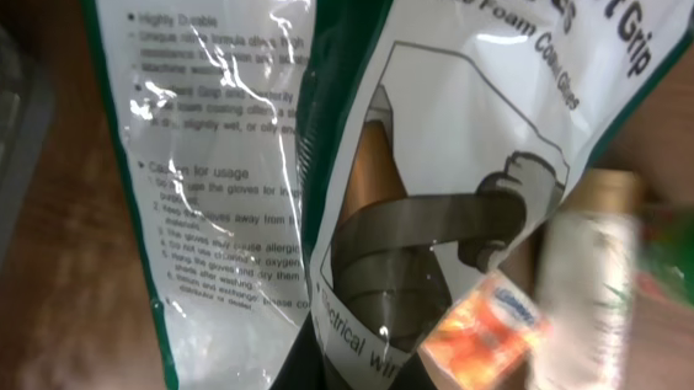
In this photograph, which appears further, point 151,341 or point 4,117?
point 151,341

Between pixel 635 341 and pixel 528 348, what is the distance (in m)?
0.097

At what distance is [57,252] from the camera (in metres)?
0.290

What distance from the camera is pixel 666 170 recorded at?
28.6 centimetres

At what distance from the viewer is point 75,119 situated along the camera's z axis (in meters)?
0.293

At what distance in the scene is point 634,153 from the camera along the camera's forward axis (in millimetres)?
286

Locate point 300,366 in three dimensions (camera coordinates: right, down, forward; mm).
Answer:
(-8, 29, 68)

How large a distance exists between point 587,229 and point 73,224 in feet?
1.144

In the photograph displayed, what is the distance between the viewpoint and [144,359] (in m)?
0.288

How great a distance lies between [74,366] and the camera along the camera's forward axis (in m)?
0.288

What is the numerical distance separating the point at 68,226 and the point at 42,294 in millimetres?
51

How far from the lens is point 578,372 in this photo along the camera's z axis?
25.8 centimetres

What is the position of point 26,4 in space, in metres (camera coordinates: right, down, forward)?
(-0.236, -0.141, 0.296)

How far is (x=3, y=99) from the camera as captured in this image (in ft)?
0.795

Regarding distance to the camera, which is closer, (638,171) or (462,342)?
(462,342)

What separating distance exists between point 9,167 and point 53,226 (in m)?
0.049

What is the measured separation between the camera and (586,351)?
250mm

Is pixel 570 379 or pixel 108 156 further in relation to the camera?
pixel 108 156

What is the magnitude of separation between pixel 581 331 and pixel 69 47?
1.333ft

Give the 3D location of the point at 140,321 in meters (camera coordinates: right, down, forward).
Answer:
(-0.146, 0.090, 0.288)

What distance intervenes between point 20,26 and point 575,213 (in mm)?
410
